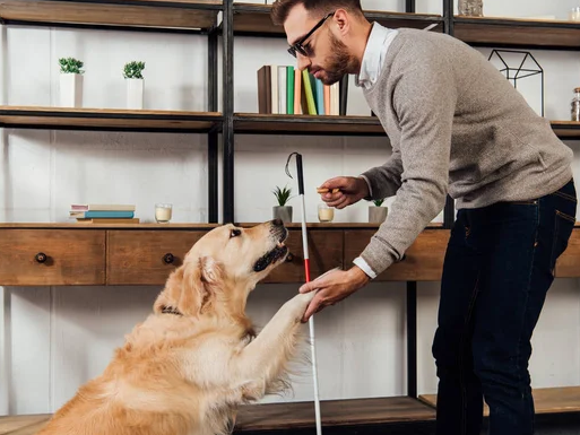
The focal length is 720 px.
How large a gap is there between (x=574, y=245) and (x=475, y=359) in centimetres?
141

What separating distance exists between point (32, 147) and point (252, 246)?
1.41 meters

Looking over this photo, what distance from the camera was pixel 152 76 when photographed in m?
3.35

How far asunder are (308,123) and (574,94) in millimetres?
1480

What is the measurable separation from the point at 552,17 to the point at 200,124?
173 centimetres

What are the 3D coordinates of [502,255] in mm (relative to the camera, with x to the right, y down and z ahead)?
(566, 102, 1908)

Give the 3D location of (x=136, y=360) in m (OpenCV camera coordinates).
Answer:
(-0.44, 0.42, 2.08)

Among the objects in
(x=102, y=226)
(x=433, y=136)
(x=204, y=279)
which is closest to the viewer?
(x=433, y=136)

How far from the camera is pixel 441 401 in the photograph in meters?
2.22

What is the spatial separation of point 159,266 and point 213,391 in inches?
33.1

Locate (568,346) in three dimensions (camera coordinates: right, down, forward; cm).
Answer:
(146, 68, 376)

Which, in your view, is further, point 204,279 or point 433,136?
point 204,279

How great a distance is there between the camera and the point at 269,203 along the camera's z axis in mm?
3434

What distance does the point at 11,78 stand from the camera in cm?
322

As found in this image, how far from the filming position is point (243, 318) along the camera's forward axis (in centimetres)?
228

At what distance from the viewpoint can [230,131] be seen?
2.97 m

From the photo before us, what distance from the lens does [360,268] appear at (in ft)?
5.72

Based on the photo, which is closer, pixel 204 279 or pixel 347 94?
pixel 204 279

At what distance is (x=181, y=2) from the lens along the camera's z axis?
116 inches

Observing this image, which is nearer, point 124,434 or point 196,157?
point 124,434

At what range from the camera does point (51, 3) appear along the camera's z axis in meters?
2.92

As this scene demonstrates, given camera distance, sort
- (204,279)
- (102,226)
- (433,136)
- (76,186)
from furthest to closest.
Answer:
1. (76,186)
2. (102,226)
3. (204,279)
4. (433,136)

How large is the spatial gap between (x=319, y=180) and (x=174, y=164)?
697mm
